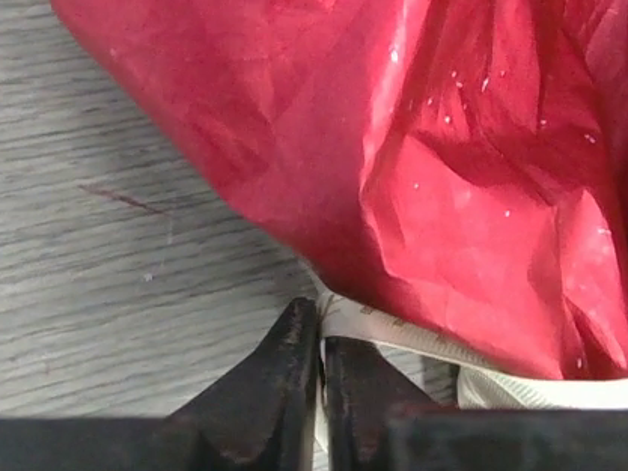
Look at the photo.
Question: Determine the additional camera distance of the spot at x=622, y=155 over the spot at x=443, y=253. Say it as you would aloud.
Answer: forty-eight millimetres

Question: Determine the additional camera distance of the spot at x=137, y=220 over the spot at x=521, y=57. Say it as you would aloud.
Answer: thirty millimetres

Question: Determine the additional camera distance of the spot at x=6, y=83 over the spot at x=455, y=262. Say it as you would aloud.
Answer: twenty-four millimetres

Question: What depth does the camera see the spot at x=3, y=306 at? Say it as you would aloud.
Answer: one hundred thirty-one millimetres

